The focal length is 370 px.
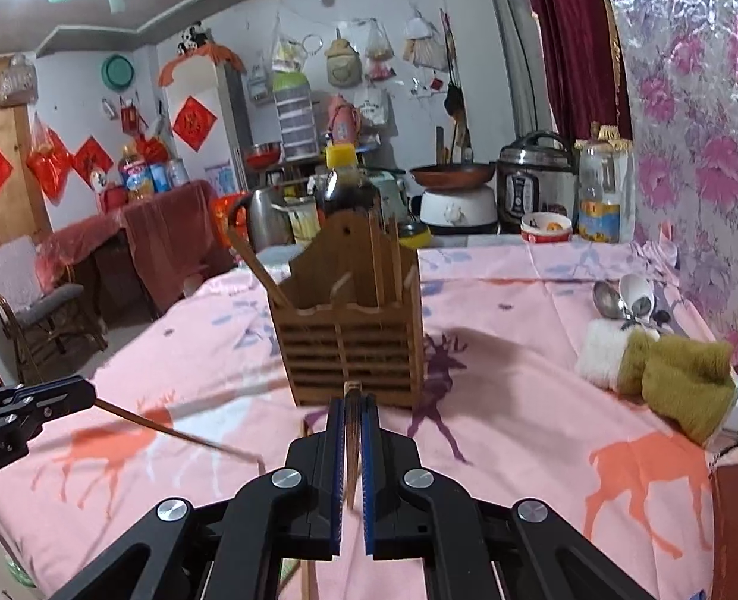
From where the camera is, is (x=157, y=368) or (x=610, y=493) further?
(x=157, y=368)

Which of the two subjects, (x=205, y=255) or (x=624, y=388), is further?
(x=205, y=255)

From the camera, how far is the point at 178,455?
33.6cm

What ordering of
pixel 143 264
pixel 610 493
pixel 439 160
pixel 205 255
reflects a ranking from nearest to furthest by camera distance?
pixel 610 493 → pixel 143 264 → pixel 205 255 → pixel 439 160

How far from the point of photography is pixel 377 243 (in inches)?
14.46

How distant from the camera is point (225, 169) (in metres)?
2.371

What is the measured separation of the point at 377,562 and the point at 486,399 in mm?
200

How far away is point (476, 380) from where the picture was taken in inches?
15.18

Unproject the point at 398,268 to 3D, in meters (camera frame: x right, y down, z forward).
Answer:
(0.024, -0.026, 0.302)

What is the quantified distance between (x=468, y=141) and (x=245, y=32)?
1.905m

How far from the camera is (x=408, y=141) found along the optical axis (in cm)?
238.4

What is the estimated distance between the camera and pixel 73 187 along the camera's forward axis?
6.333ft

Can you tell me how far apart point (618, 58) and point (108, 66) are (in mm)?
3406

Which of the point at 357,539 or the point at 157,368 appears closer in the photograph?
the point at 357,539

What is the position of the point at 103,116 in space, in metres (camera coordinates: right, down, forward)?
(-2.109, -1.509, 2.087)

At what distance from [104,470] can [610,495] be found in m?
0.513

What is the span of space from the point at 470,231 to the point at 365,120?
1.676 metres

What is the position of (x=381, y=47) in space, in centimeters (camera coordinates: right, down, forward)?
(10.4, -174.9, 209.2)

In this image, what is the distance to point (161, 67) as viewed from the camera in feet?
7.830

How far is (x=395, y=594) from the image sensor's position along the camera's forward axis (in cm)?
18.9

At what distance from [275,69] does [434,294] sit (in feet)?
8.261

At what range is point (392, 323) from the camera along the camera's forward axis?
1.108 ft

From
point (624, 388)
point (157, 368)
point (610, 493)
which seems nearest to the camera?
point (610, 493)
